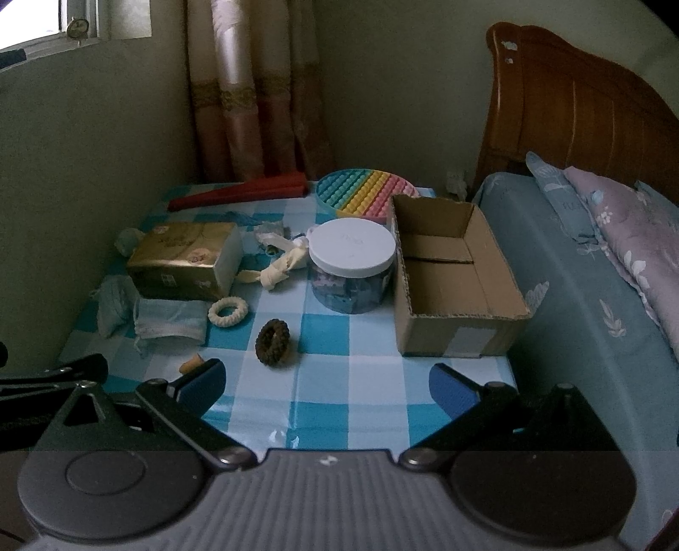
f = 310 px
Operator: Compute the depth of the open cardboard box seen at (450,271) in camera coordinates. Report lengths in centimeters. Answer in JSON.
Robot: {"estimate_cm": 41.8}
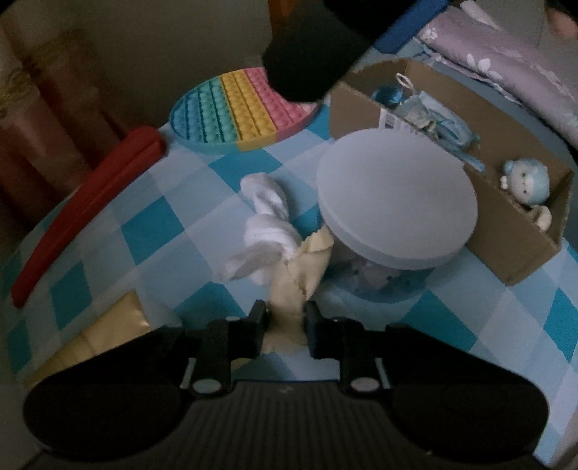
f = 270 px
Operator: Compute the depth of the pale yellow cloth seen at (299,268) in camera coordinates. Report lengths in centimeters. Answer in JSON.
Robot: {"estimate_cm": 13.9}
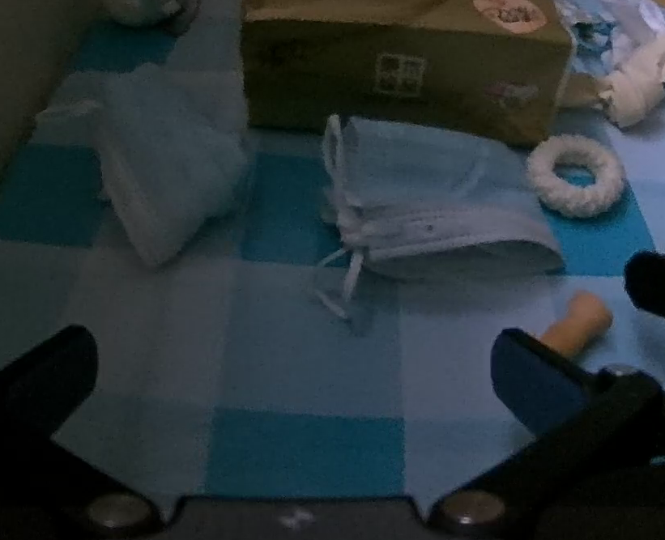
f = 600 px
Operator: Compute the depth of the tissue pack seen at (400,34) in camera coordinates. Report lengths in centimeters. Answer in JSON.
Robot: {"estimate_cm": 21.5}
